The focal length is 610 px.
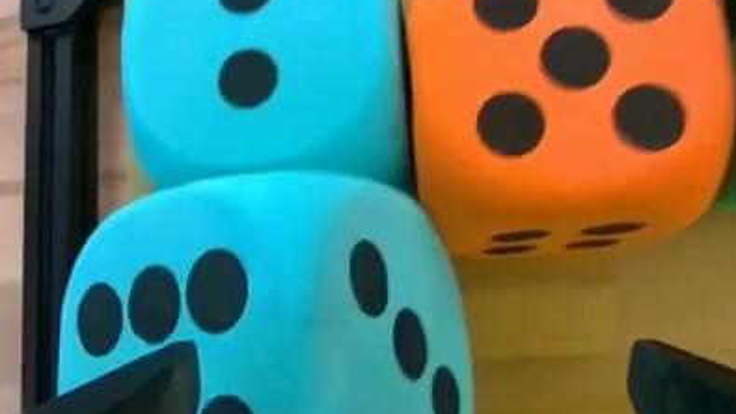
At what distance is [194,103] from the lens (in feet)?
0.53

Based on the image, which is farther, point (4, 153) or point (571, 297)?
point (4, 153)

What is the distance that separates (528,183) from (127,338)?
105 mm

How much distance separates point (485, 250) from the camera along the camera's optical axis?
191 mm

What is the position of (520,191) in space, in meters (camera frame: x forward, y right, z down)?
(0.149, 0.037, -0.004)

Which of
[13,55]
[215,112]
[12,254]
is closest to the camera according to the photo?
[215,112]

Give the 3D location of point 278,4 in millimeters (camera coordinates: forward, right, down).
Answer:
(165, -24, -53)

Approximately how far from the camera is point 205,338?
0.14 meters

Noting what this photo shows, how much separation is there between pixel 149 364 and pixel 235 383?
0.04m

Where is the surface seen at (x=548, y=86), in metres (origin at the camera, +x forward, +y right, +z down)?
(0.151, 0.044, -0.029)

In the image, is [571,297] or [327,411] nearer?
[327,411]

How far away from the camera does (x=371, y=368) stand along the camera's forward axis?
5.38 inches

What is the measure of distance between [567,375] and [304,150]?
0.13 metres

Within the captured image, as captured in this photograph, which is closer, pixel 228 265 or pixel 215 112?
pixel 228 265

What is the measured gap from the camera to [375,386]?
5.37 inches

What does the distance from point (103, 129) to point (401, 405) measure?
185mm

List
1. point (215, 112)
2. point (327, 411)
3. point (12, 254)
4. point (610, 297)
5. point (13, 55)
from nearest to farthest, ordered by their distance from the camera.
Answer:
1. point (327, 411)
2. point (215, 112)
3. point (610, 297)
4. point (12, 254)
5. point (13, 55)

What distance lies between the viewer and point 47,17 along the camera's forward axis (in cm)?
24.8

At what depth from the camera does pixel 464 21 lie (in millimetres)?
157

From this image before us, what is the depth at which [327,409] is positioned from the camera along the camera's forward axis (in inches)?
5.08

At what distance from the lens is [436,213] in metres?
0.17

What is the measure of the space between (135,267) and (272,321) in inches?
1.65

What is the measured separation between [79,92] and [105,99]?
1.1 centimetres
